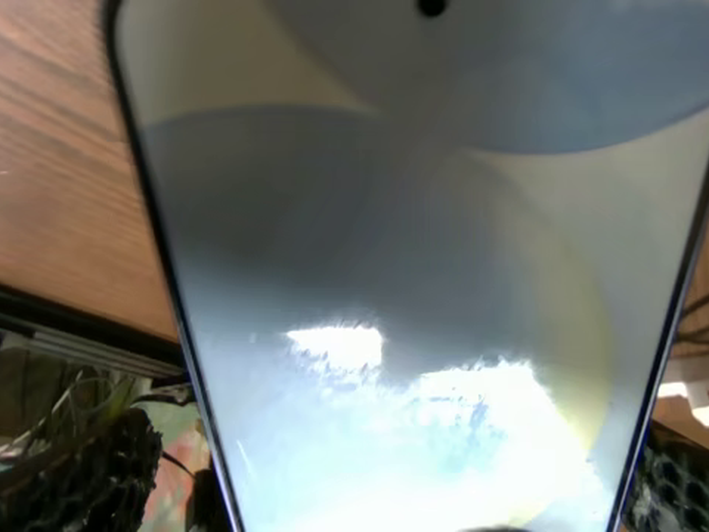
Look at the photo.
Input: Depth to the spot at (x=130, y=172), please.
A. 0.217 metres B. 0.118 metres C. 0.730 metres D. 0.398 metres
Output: A
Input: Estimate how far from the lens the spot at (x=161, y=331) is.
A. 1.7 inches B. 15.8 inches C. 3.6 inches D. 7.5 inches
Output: B
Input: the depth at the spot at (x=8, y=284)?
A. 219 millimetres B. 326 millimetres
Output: B
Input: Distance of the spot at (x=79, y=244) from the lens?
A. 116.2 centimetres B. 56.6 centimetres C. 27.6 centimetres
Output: C
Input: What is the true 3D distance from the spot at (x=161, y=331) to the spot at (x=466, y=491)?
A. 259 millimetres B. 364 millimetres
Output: B
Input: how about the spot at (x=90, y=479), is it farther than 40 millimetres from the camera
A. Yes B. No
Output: A
